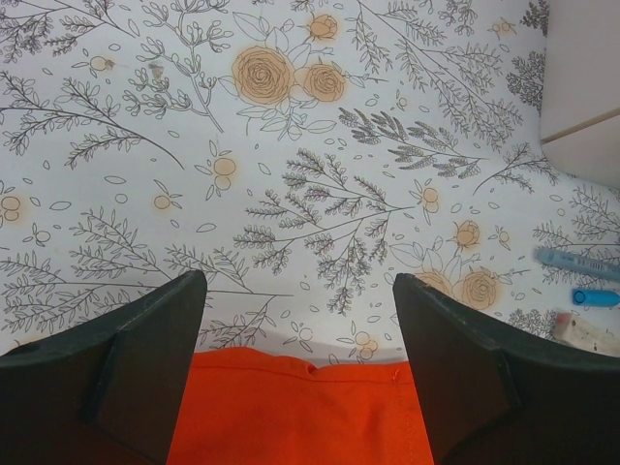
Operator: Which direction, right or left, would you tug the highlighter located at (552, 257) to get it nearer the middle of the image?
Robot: left
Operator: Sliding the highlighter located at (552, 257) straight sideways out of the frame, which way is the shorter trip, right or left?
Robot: right
